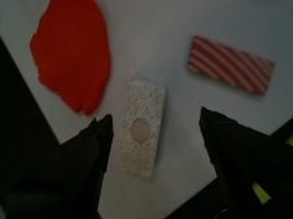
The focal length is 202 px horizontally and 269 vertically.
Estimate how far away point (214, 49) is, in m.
0.19
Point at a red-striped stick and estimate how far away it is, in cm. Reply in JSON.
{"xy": [232, 66], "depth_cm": 18.6}
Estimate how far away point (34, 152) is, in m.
0.24
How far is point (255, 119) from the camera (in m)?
0.20
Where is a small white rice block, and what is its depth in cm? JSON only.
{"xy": [140, 127], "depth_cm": 19.8}
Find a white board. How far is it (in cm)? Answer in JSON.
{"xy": [174, 12], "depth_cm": 20.0}
